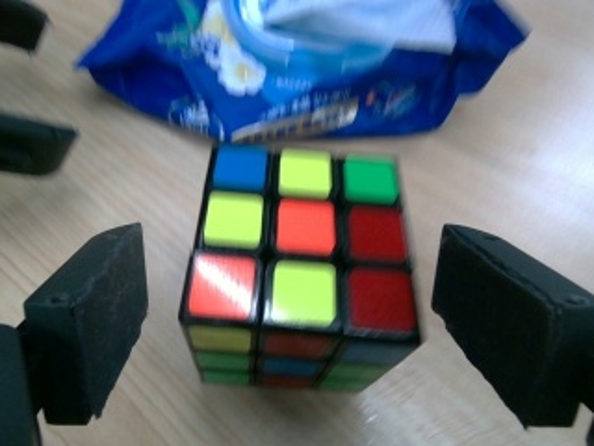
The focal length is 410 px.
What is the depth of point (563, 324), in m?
0.061
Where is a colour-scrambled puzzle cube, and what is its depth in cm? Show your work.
Location: (301, 251)
Edges: (190, 263), (411, 272)
Apparent span = sqrt((411 - 190)^2 + (272 - 263)^2) = 221 px
True span: about 5.0 cm
Depth = focal length * true span / apparent span = 410 * 5.0 / 221 = 9.3 cm
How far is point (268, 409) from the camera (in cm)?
12.3
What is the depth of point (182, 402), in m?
0.123
